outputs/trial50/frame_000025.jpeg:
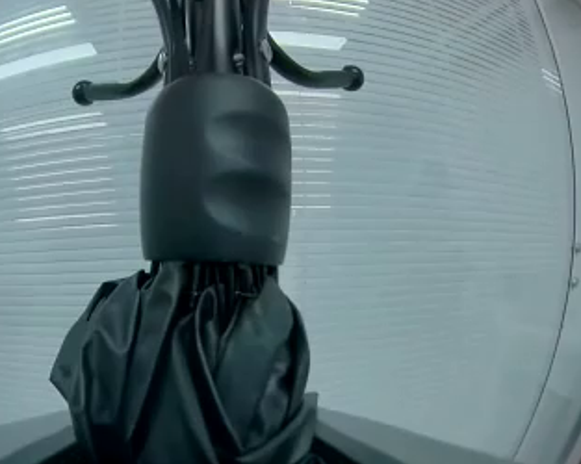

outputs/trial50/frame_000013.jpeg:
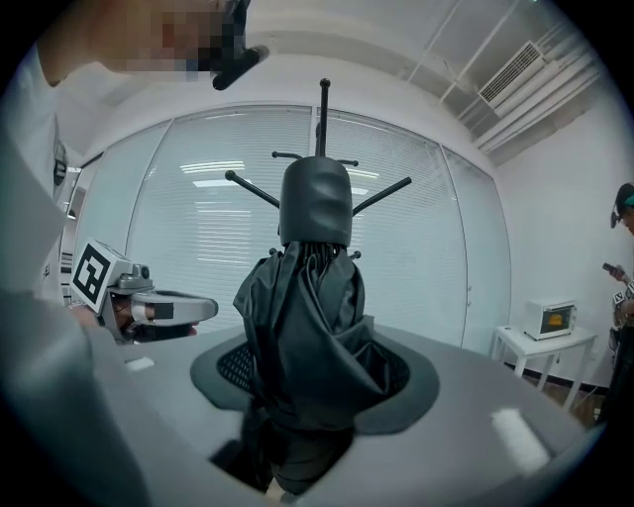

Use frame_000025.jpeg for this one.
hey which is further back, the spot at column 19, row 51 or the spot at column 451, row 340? the spot at column 451, row 340
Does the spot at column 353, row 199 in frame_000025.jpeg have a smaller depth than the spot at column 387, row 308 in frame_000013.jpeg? yes
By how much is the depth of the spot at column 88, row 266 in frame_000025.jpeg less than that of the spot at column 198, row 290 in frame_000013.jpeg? 6 inches
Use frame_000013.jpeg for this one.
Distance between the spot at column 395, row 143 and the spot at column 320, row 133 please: 36 inches
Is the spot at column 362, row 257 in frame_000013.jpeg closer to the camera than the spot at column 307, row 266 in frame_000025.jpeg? no
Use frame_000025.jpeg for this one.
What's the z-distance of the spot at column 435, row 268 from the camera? 24 inches
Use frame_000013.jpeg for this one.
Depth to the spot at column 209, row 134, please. 28 inches
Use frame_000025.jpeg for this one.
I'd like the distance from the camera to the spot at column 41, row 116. 16 inches
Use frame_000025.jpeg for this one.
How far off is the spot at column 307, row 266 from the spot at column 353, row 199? 6 inches
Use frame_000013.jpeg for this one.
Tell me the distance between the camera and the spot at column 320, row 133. 12 inches
